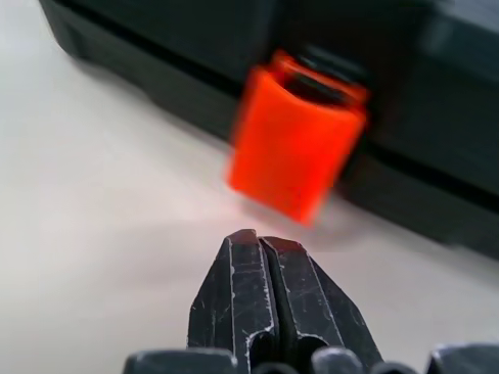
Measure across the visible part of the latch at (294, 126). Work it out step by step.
Physical size ≈ 3.6 cm
Edge pixels: (257, 201), (321, 73)
Apparent size = √((321 − 257)² + (201 − 73)²) = 143 px
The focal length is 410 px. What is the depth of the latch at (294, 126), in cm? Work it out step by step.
Depth = focal length × physical size / apparent size = 410 × 3.6 / 143 = 10.3 cm
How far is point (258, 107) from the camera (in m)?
0.10
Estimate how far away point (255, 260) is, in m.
0.08
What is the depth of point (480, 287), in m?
0.13
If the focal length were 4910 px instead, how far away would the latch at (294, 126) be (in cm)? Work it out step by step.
Depth = focal length × physical size / apparent size = 4910 × 3.6 / 143 = 123.6 cm
